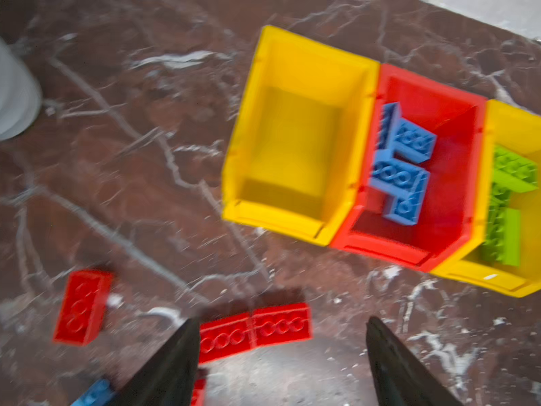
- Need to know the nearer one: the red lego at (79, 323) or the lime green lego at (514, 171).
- the red lego
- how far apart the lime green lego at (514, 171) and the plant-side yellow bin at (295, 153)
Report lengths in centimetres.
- about 25.9 centimetres
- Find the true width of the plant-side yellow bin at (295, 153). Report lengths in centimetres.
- about 12.2 centimetres
